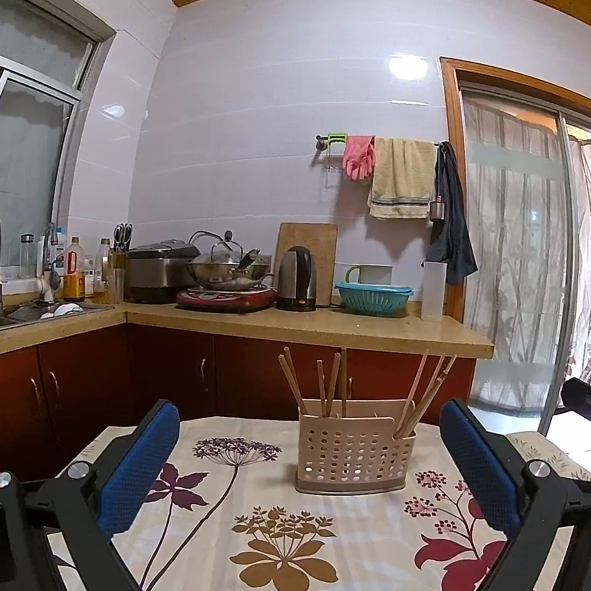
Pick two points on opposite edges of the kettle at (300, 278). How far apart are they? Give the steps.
Physical size ≈ 13.8 cm
Edges: (277, 278), (316, 279)
Size in the image = √((316 - 277)² + (279 - 278)²) = 39 px
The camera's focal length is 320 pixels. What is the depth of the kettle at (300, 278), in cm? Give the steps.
Distance from the camera = focal length × physical size / size in the image = 320 × 13.8 / 39 = 113.2 cm
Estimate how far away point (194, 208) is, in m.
1.437
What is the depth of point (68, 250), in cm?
101.3
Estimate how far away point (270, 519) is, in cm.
37.9
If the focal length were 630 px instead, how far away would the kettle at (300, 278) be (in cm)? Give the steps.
Distance from the camera = focal length × physical size / size in the image = 630 × 13.8 / 39 = 222.9 cm
